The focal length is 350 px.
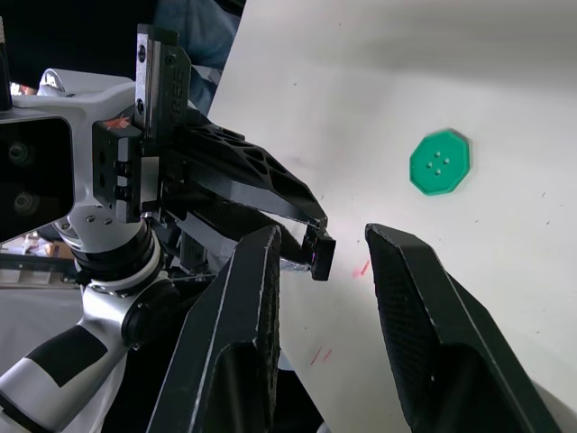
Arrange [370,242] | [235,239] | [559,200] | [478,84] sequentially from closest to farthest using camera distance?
[370,242] < [235,239] < [559,200] < [478,84]

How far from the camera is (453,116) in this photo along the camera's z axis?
24.5cm

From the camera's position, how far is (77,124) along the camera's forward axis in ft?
0.474

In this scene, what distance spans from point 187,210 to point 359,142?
0.207 meters

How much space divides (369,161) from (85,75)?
0.709 feet

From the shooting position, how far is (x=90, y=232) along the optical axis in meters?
0.252

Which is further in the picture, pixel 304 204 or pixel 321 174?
pixel 321 174

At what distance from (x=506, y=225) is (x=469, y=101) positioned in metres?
0.090

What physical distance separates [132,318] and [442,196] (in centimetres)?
28.8

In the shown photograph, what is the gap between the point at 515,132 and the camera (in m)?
0.211

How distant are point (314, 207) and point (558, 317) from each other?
0.524 feet

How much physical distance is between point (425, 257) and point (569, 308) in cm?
16.0

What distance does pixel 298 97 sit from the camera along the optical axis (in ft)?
1.326

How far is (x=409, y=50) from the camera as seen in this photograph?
285 millimetres

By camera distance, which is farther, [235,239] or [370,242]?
[235,239]

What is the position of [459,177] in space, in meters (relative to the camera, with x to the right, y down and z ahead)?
(0.115, -0.024, 0.233)

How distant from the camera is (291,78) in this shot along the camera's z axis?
424 millimetres

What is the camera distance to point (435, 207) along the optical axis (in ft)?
0.810

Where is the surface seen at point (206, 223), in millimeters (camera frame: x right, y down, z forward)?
(-33, 4, 143)

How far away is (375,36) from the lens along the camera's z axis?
0.320 metres

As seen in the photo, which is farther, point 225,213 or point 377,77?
point 377,77

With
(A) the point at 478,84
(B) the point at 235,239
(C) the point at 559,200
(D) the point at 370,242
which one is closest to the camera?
(D) the point at 370,242

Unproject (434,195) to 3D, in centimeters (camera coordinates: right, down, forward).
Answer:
(10.4, -1.2, 24.6)
